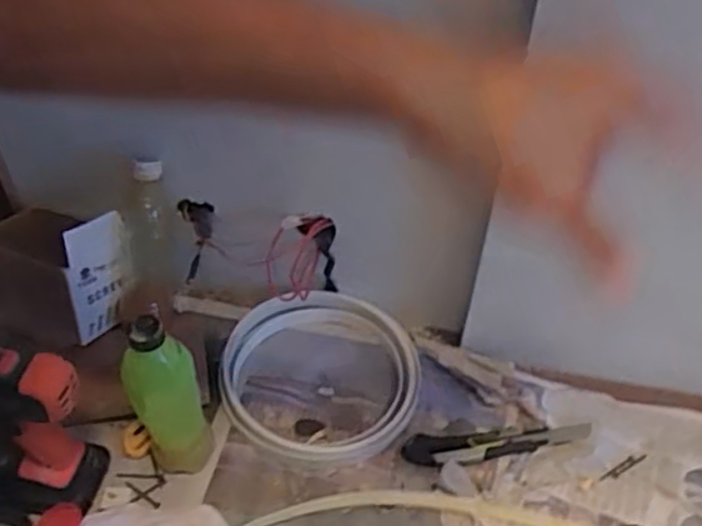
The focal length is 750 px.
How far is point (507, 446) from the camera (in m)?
0.79
